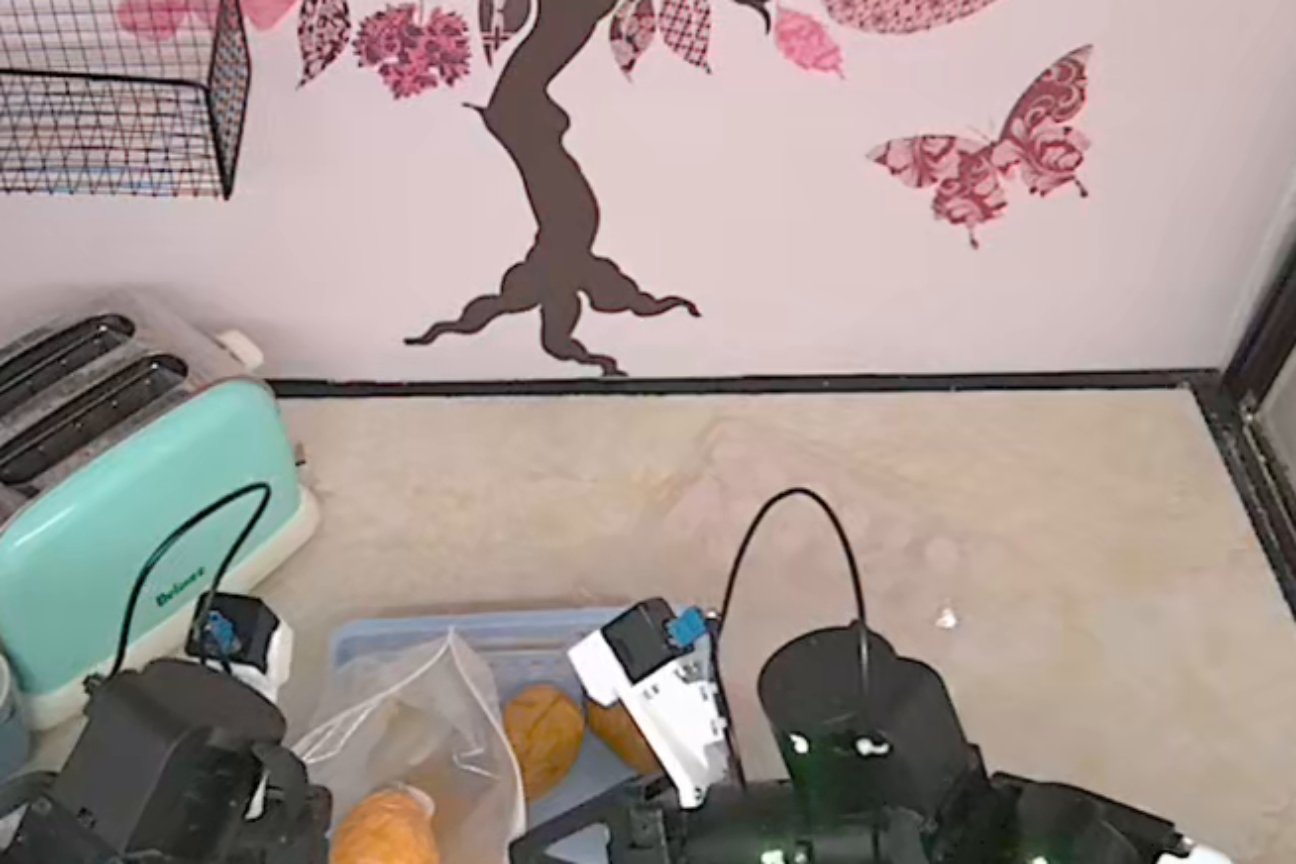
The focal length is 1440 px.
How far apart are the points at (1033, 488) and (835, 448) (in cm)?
16.3
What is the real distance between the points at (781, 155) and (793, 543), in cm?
30.5
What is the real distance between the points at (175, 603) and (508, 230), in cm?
40.1
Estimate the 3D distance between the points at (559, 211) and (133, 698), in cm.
75.4
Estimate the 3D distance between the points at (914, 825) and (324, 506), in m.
0.674
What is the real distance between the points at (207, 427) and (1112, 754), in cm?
67.2
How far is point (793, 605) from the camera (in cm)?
110.3
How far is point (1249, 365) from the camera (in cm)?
124.0
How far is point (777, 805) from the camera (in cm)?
62.0
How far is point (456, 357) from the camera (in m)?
1.254
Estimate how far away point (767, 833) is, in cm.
61.5
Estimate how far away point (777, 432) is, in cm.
120.1
